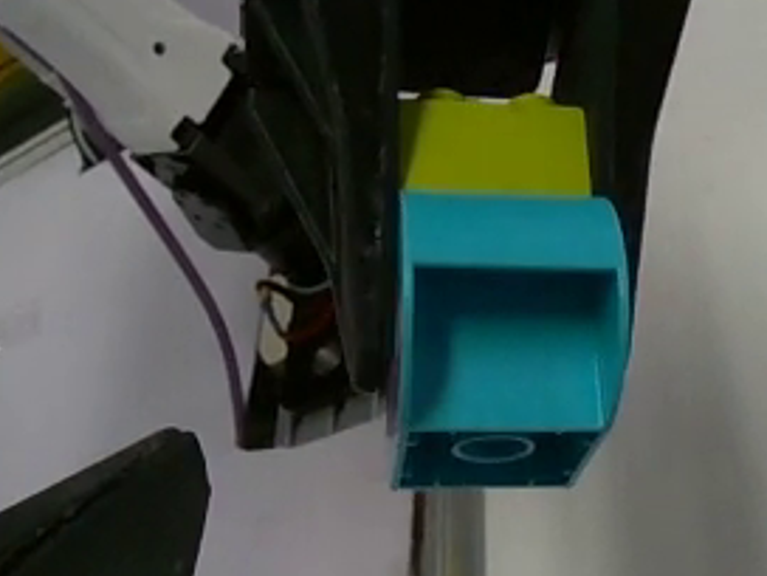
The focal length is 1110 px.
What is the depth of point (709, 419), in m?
0.473
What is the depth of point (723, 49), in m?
0.598
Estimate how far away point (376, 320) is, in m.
0.175
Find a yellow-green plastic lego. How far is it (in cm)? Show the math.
Pixel: (523, 145)
Endpoints: (400, 141), (583, 147)
Size in the image = sqrt((583 - 400)**2 + (147 - 141)**2) = 183 px
Physical size ~ 3.0 cm
Depth = focal length * physical size / size in the image = 1110 * 3.0 / 183 = 18.2 cm
